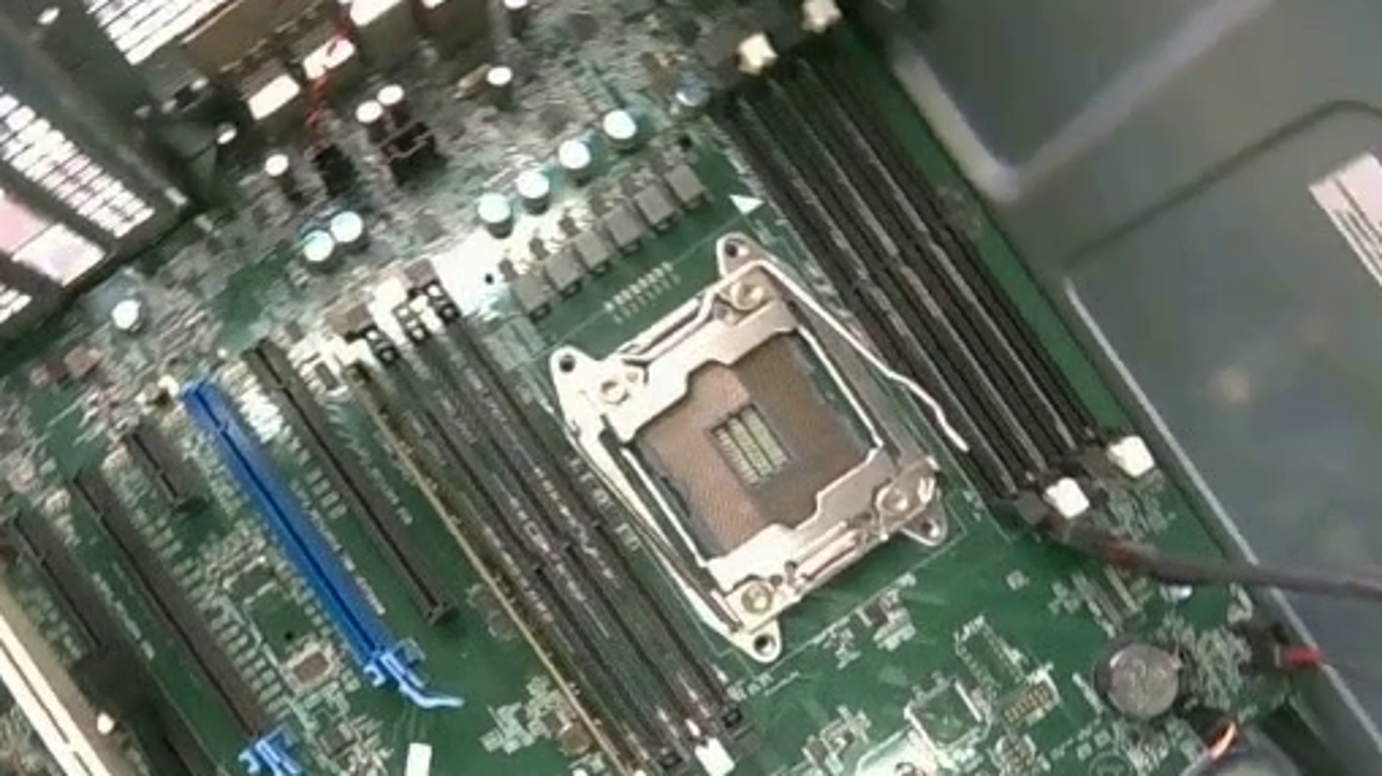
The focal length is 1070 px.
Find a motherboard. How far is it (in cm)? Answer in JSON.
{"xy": [593, 424], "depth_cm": 29.8}
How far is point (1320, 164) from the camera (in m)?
0.193
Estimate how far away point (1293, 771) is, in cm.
31.3
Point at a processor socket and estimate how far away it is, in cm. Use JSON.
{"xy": [756, 446], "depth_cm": 29.6}
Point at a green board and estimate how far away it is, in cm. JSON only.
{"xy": [948, 657], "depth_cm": 29.7}
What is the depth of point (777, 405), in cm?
29.5
